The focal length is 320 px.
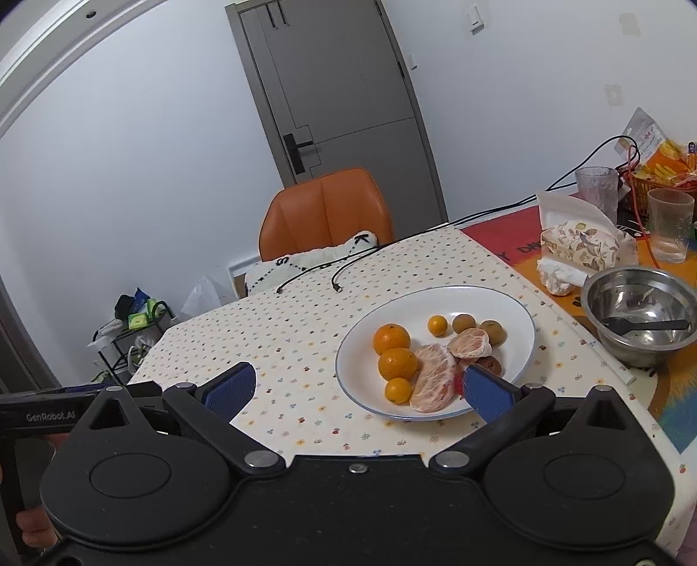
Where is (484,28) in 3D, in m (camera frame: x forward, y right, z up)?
(0.817, 0.445, 0.920)

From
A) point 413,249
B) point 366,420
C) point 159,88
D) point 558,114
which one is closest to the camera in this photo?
point 366,420

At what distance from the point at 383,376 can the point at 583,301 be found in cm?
22.7

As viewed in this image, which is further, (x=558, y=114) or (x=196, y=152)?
(x=196, y=152)

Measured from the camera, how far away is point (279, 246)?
1100 mm

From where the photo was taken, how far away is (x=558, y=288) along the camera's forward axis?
0.359 metres

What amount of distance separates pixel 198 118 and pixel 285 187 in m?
0.685

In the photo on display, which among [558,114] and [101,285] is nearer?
[558,114]

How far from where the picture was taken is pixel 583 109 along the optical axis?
0.622 metres

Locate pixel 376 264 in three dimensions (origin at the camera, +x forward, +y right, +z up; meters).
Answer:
(0.642, 0.034, 0.045)

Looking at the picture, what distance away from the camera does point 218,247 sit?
5.987ft

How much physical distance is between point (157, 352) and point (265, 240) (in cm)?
59.5

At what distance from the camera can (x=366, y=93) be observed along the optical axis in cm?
162.8

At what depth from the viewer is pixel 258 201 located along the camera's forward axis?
177.7 cm

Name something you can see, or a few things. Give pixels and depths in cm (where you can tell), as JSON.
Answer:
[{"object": "steel bowl", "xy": [610, 296], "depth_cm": 28.2}, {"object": "dark spoon", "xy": [645, 325]}]

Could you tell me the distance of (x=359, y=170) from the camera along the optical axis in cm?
102.3

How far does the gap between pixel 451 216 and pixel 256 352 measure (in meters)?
1.693

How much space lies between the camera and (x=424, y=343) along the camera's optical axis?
1.215 ft
